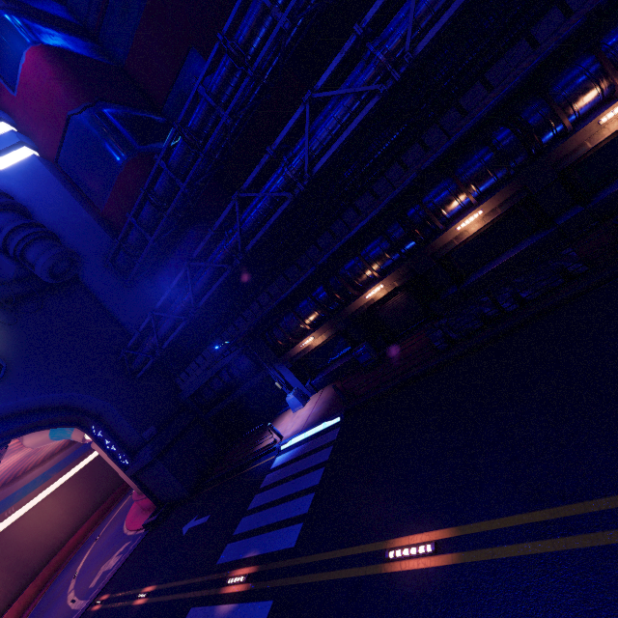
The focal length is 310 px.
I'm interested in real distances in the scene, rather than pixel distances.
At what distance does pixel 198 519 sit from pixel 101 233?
72.3 feet

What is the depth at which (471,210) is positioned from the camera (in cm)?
1254

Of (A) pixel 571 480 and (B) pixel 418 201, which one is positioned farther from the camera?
(B) pixel 418 201

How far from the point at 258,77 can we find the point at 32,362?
2163 cm

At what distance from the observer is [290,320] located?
18.0 metres

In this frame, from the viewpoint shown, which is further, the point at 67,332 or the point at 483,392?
the point at 67,332

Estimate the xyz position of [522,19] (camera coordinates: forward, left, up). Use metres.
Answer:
(10.73, -7.43, 10.05)

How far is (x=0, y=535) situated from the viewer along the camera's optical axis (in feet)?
112

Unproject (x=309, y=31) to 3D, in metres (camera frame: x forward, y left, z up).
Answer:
(32.81, -0.05, 29.48)

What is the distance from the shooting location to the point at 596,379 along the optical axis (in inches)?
253

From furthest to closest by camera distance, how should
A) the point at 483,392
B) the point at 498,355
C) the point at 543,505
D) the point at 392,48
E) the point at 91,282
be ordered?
the point at 91,282 → the point at 392,48 → the point at 498,355 → the point at 483,392 → the point at 543,505

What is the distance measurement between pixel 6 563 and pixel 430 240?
51.5 meters

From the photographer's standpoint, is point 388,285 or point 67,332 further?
point 67,332

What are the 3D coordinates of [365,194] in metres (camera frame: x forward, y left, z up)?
(13.62, -2.49, 5.04)

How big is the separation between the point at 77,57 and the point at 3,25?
4385 millimetres

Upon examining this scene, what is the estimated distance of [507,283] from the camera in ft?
32.6

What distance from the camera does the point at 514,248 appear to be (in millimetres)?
12719

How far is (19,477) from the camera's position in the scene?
123ft

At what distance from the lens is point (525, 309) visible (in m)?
9.98

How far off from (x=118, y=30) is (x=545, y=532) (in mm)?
41427

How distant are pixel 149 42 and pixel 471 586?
126ft

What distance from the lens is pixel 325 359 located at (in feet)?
61.5

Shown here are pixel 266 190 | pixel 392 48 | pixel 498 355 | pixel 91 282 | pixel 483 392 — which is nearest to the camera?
pixel 483 392
